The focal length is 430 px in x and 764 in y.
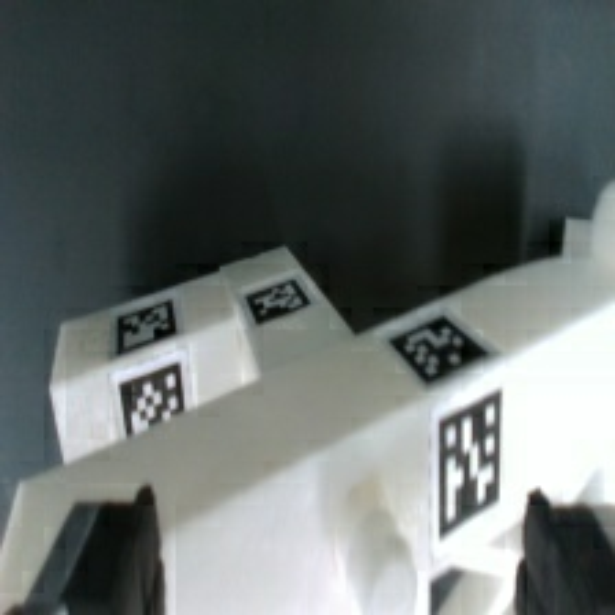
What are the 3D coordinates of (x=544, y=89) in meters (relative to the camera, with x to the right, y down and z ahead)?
(0.105, -0.054, 0.196)

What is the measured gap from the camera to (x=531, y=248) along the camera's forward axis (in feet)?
0.69

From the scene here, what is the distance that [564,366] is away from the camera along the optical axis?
150mm

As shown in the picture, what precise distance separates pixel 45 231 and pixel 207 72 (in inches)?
3.14

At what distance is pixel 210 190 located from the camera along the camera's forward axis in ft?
0.62

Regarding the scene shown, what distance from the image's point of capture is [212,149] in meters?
0.19

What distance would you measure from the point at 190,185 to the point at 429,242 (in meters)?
0.11

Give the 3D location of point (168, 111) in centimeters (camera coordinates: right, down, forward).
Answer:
(-6.0, -4.5, 18.3)

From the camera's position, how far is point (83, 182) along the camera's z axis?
0.18 m

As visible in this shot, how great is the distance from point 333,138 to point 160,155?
0.07 metres

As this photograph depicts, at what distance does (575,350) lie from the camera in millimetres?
151

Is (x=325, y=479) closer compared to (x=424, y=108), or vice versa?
(x=325, y=479)

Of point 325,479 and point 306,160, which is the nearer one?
point 325,479

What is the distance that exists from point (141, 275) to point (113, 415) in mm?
45

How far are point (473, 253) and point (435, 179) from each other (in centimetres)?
2.9

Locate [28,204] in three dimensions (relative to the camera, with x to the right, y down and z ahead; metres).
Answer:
(-0.120, -0.023, 0.184)

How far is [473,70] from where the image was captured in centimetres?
19.2

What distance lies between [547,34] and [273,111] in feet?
0.40

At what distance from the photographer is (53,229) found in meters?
0.19

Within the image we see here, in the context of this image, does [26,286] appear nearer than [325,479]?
No

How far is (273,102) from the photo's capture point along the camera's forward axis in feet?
0.61
